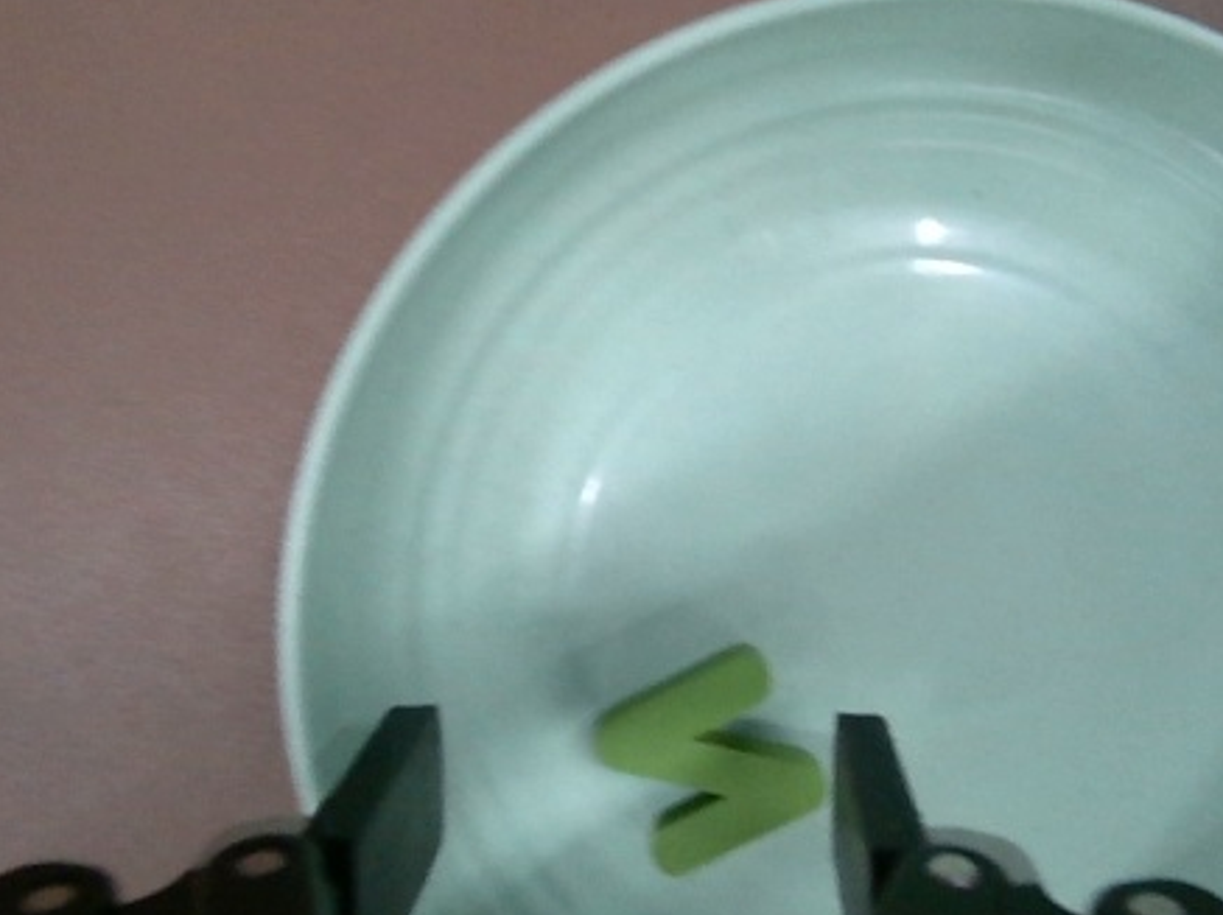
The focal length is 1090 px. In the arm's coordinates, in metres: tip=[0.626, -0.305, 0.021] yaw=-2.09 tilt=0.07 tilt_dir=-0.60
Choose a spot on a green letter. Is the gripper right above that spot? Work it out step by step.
Green letter: pixel (709, 759)
Going straight down, the gripper lands at: (639, 759)
Offset right in the picture ≈ 0.012 m
Offset up in the picture ≈ 0.000 m
Picture right, in the arm's axes = (cos(yaw), sin(yaw)) = (cos(-2.09), sin(-2.09)) = (-0.496, -0.868)
Picture up, in the arm's axes = (-sin(yaw), cos(yaw)) = (0.868, -0.496)
Move = offset right × picture right + offset up × picture up = 0.012 × (-0.496, -0.868) + 0.000 × (0.868, -0.496) = (-0.006, -0.010) m
New position = tip + move = (0.626, -0.305) + (-0.006, -0.010) = (0.620, -0.315) m
Length of the move = √((-0.006)² + (-0.010)²) = 0.012 m
Lined up (within 0.02 m)? 0.012 < 0.02, so yes
